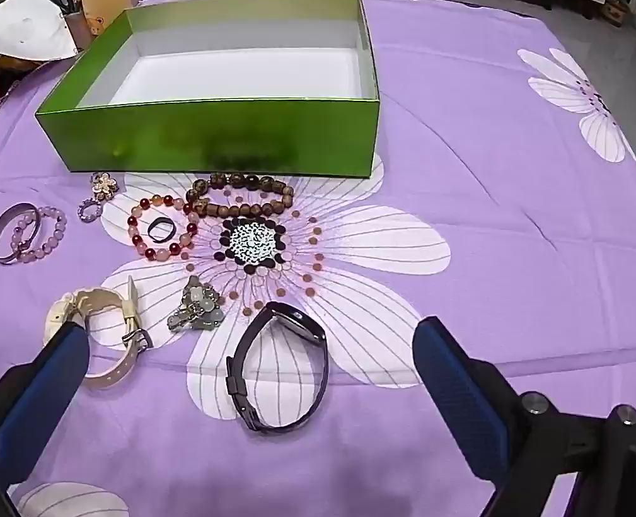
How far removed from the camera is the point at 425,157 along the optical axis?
31.1 centimetres

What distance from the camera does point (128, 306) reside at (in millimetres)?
218

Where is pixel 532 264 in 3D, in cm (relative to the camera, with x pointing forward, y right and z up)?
(25.9, 16.2, -0.9)

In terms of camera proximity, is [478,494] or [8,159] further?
[8,159]

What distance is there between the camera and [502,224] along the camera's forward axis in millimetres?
277

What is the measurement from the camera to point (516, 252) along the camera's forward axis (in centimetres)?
26.4

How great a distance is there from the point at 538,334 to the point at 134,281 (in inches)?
11.07

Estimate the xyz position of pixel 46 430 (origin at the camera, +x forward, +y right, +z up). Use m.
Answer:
(0.072, -0.064, -0.046)

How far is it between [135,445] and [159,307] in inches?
3.69

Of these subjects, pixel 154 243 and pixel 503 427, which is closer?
pixel 503 427

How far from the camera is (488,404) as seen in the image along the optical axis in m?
0.078

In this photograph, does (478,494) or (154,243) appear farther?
(154,243)

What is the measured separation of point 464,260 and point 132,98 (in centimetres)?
35.9

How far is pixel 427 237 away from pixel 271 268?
0.113 metres

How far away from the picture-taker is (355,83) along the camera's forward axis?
0.360 metres

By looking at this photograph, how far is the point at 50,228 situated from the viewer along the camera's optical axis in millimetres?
269

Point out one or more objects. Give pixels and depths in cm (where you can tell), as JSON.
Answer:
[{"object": "black watch", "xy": [277, 366], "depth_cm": 22.3}, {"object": "brown bead bracelet", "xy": [242, 193]}, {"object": "red bead bracelet", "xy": [161, 231]}, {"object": "empty green box", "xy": [220, 135], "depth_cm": 26.3}, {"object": "pink bead bracelet", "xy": [41, 234]}, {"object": "cream watch", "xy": [98, 321], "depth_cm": 23.2}]

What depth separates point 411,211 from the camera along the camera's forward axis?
11.13 inches
